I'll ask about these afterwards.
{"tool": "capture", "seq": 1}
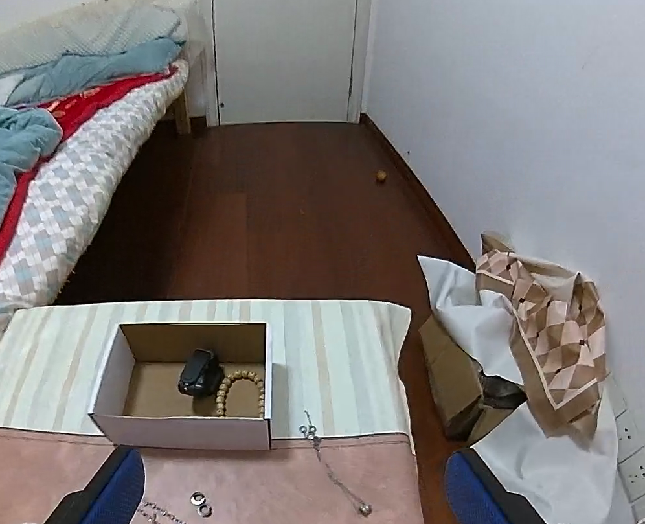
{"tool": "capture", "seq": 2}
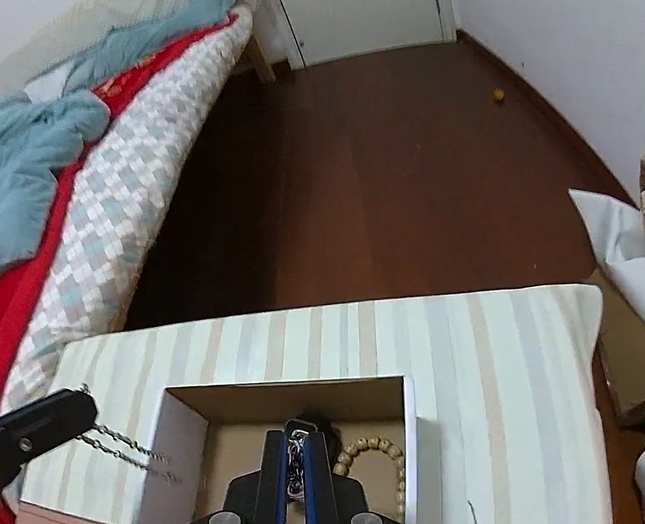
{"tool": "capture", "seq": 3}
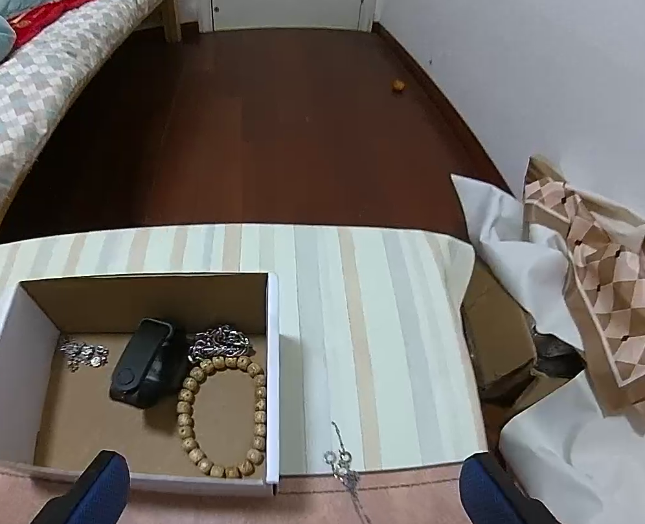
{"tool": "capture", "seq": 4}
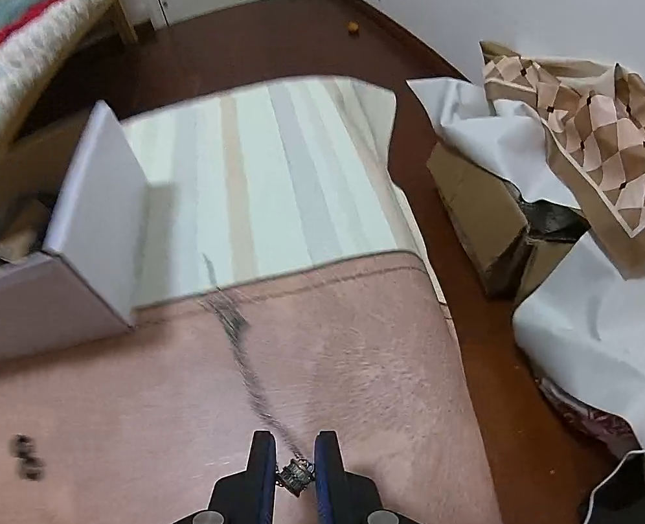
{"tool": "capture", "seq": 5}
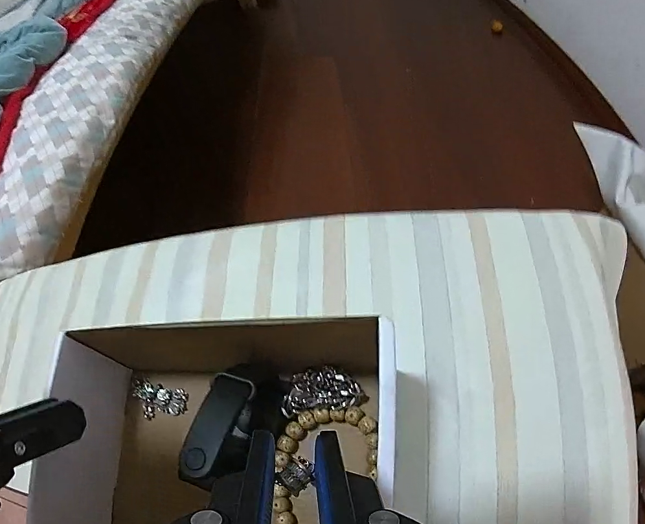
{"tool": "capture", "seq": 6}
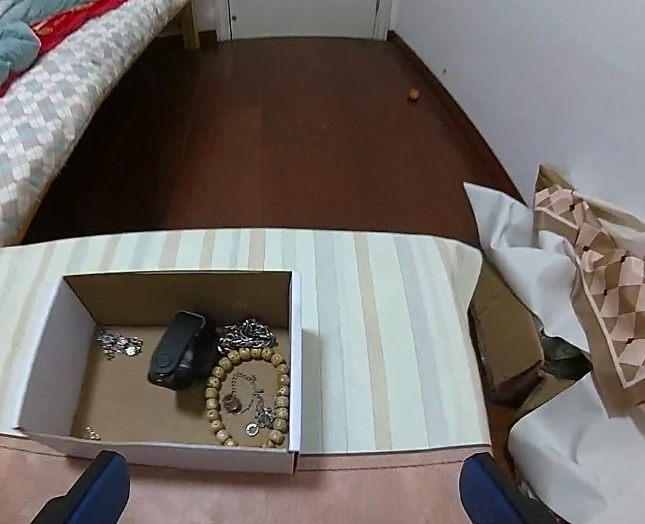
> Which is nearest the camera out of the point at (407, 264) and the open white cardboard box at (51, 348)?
The open white cardboard box at (51, 348)
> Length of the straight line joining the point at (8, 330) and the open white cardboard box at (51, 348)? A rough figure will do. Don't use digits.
One hundred twenty-six millimetres
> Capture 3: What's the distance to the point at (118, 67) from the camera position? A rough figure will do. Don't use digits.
One thousand five hundred eighty-seven millimetres
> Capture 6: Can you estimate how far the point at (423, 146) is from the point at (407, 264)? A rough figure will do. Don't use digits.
One thousand seventy-six millimetres
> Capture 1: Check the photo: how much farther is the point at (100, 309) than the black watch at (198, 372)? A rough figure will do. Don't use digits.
One hundred twenty-seven millimetres
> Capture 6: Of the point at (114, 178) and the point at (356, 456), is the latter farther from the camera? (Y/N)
N
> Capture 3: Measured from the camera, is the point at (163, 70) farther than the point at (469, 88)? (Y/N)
Y
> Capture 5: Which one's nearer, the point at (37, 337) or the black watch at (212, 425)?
The black watch at (212, 425)
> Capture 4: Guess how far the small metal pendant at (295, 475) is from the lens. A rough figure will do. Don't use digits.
One hundred ten millimetres
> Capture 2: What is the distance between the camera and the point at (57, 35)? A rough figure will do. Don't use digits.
One thousand five hundred ninety millimetres
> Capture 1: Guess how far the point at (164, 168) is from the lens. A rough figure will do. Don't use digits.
One thousand eight hundred thirty-nine millimetres
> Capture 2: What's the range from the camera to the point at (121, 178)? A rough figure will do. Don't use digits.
Six hundred forty-nine millimetres
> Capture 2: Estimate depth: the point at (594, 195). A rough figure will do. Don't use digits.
Six hundred ninety-six millimetres
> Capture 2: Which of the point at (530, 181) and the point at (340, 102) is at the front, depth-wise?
The point at (530, 181)
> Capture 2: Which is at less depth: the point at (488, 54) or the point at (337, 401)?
The point at (337, 401)
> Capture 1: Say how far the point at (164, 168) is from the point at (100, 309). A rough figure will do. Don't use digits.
One thousand five hundred four millimetres
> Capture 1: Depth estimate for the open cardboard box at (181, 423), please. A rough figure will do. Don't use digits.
Three hundred twenty-eight millimetres
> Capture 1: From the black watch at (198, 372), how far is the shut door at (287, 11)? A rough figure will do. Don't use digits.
Two thousand one hundred eighty-two millimetres
